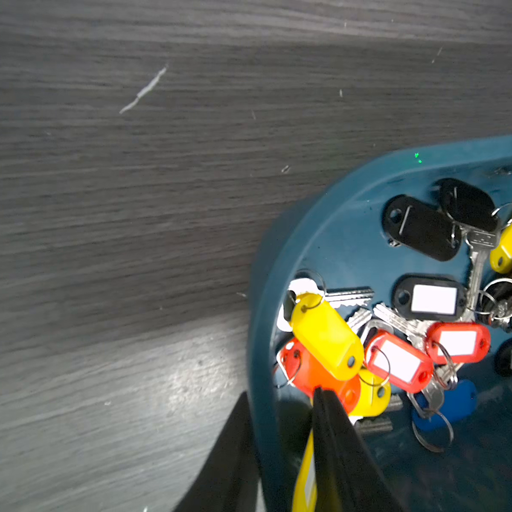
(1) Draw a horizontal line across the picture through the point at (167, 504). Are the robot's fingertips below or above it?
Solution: Above
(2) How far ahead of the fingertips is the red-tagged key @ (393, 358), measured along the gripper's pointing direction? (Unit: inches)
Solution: Approximately 1.4 inches
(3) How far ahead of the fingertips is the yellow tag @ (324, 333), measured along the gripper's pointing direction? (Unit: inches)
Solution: Approximately 1.1 inches
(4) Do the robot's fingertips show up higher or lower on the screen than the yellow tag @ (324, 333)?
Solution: Lower
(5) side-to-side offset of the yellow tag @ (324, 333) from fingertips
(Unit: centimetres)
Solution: Right by 1.9 centimetres
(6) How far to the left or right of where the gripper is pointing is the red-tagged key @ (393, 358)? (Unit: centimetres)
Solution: Right by 5.4 centimetres
